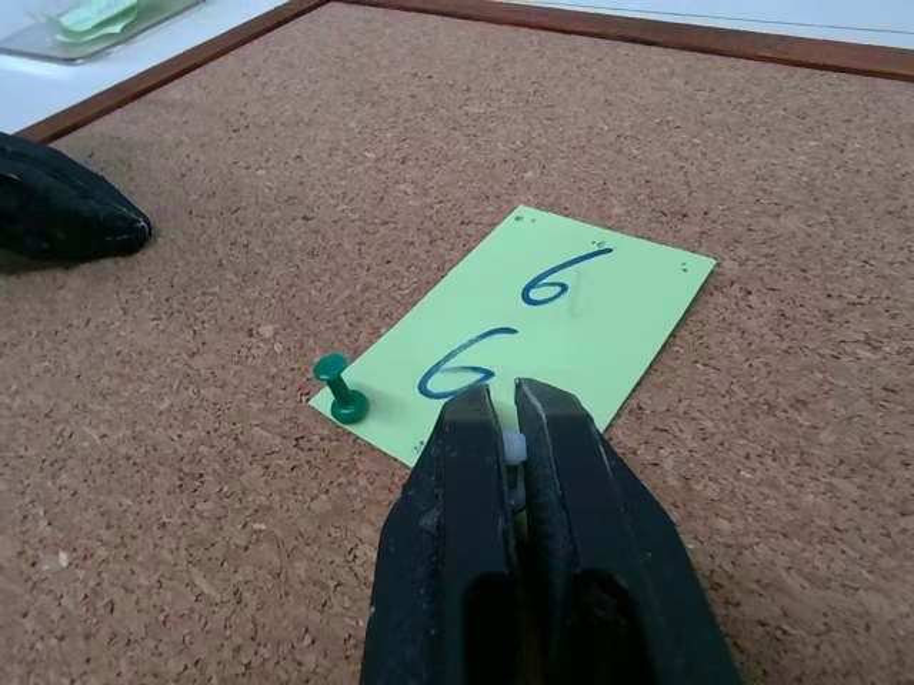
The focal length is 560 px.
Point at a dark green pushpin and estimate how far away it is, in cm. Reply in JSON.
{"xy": [350, 406], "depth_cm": 11.2}
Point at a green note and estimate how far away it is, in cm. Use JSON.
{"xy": [566, 303], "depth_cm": 12.7}
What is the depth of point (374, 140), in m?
0.188
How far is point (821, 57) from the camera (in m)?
0.186
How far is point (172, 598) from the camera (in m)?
0.093
